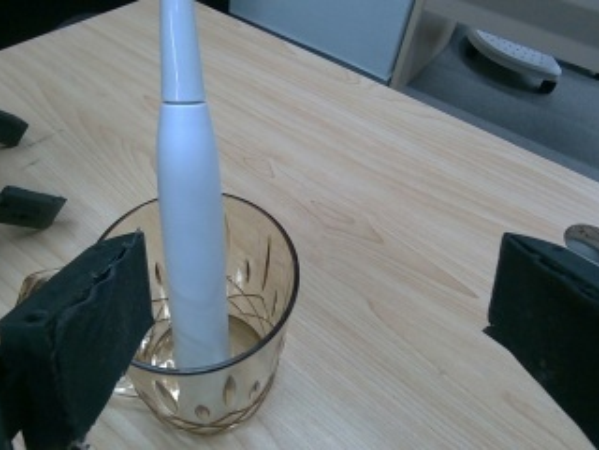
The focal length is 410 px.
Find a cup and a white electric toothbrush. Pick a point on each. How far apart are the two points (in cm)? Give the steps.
Cup: pixel (203, 398), depth ≈ 14.5 cm
White electric toothbrush: pixel (188, 164), depth ≈ 14.2 cm
Difference in the image plane ≈ 8.3 cm
Depth difference = 14.5 - 14.2 = 0.3 cm
Distance = √(difference in the image plane² + depth difference²) = √(8.3² + 0.3²) = 8.3 cm
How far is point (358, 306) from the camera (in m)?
0.258
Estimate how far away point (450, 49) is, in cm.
172.5
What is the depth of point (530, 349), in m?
0.082
